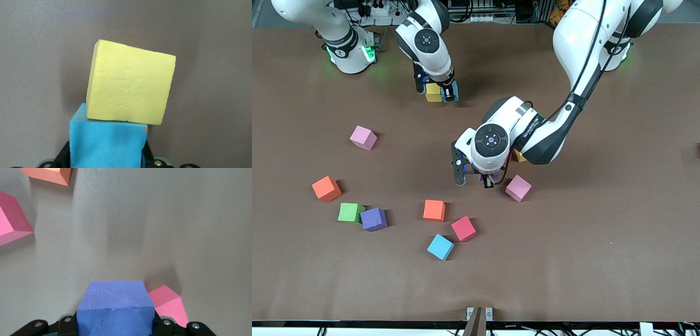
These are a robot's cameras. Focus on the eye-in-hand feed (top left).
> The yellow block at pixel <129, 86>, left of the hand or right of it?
Right.
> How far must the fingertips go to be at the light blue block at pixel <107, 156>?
36 millimeters.
